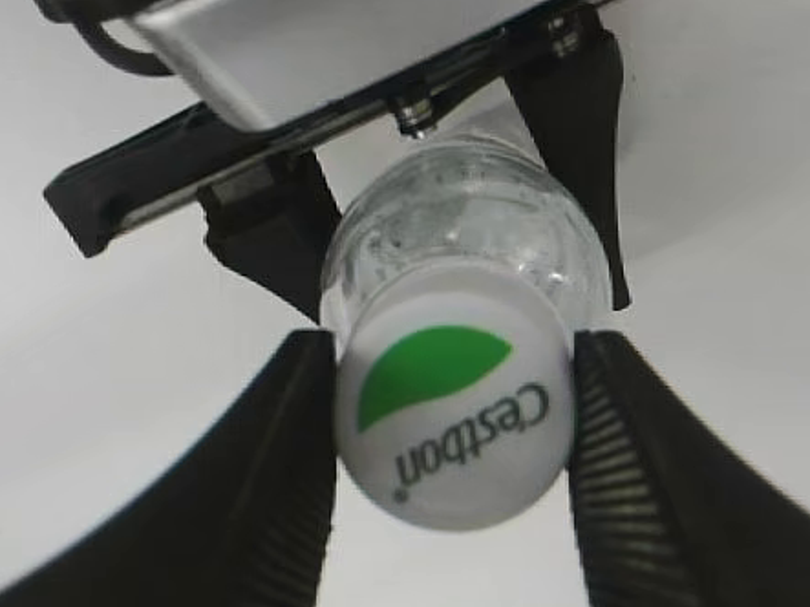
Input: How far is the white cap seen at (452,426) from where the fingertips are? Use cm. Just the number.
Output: 1.1
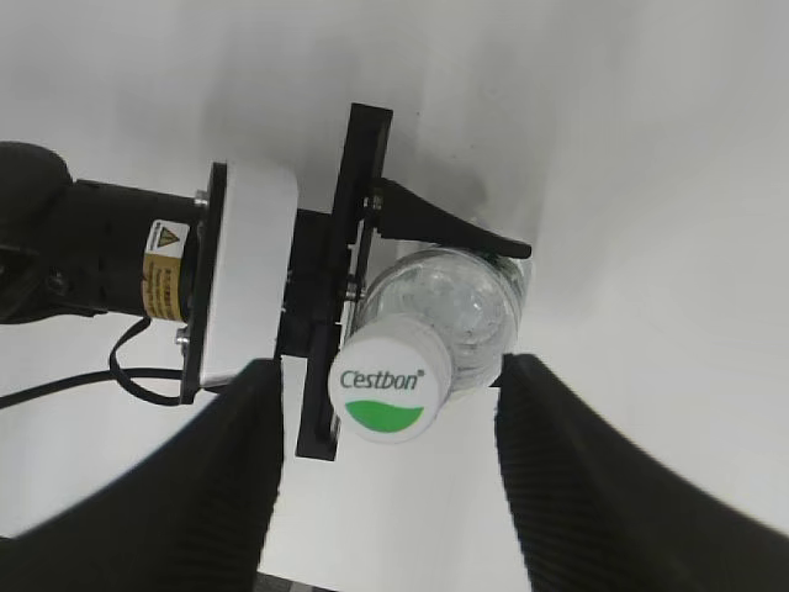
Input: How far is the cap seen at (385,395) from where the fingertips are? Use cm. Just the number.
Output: 4.6
